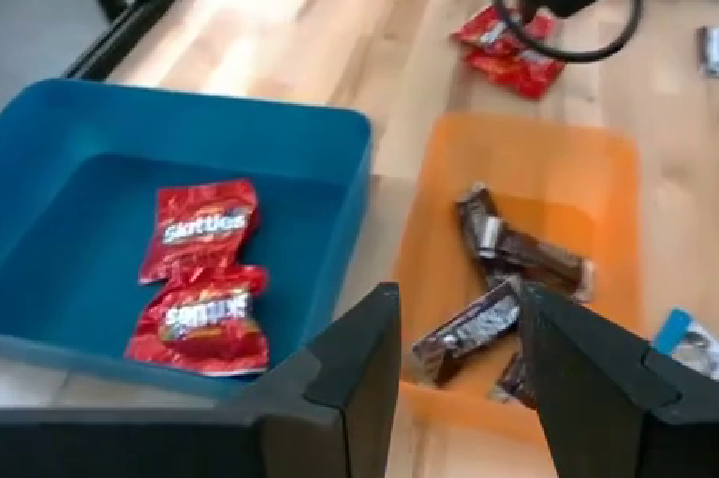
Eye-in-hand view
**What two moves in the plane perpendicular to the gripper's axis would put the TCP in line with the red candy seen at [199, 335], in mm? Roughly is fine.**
left by 136 and down by 110

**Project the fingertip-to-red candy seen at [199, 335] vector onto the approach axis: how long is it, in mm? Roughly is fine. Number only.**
153

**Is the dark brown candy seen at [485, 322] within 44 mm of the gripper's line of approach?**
No

